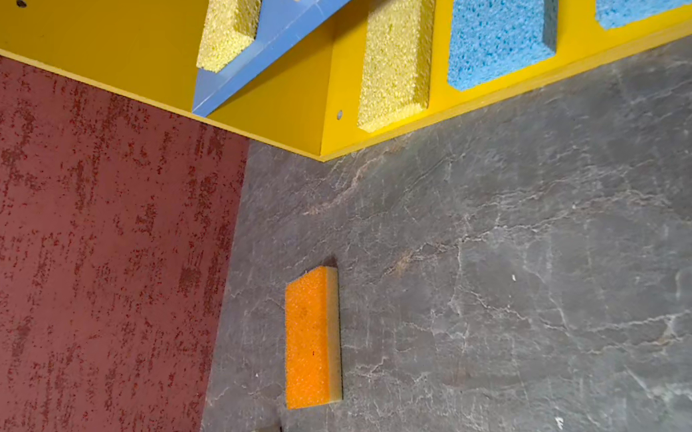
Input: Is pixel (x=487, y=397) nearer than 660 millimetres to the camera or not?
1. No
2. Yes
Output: 2
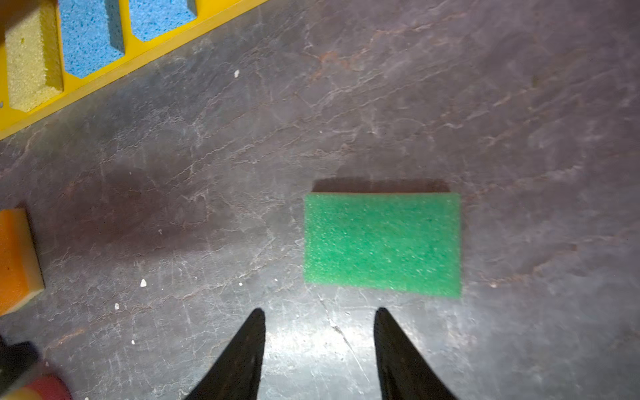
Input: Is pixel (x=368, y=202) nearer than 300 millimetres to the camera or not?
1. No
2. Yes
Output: 2
